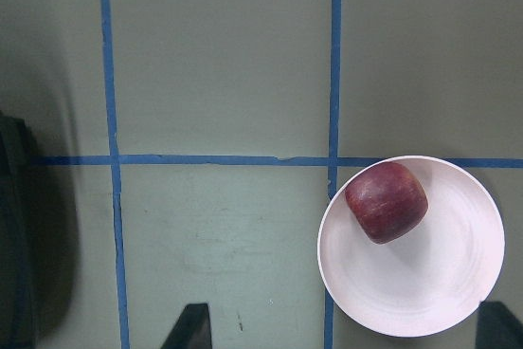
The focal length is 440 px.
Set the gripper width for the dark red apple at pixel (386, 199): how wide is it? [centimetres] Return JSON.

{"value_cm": 7}

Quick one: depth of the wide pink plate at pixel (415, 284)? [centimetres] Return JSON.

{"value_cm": 50}

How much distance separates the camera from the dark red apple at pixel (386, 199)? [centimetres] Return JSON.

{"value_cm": 41}

